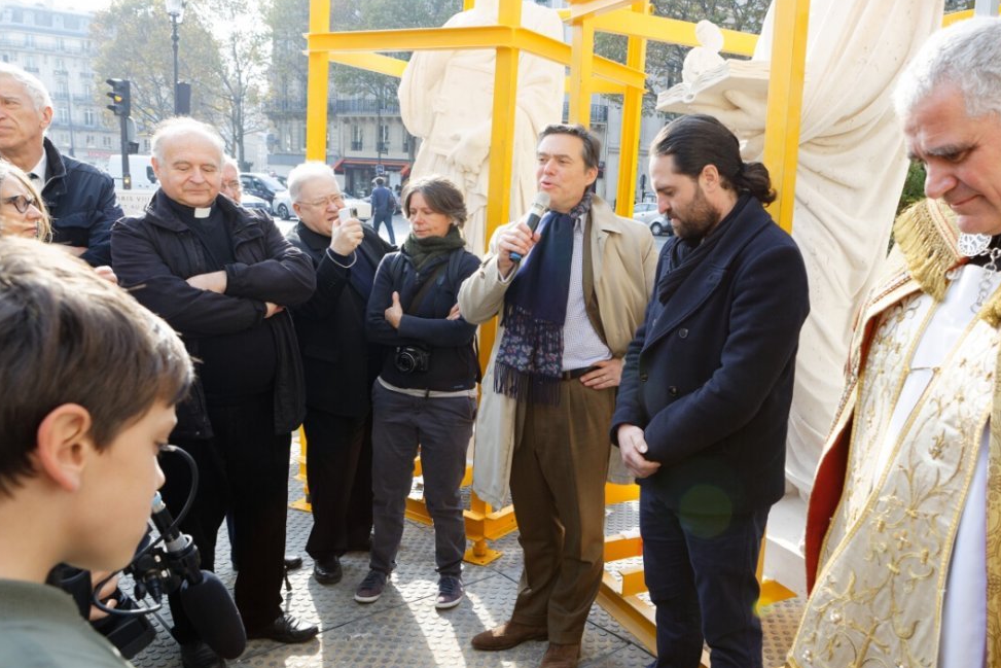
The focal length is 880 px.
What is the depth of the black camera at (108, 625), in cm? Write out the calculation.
Edges: (59, 564), (144, 648)
Actual span ≈ 22.6 cm
Span in pixels = √((144 − 59)² + (648 − 564)²) = 120 px
Depth = focal length × actual span ÷ span in pixels = 880 × 22.6 ÷ 120 = 165.7 cm
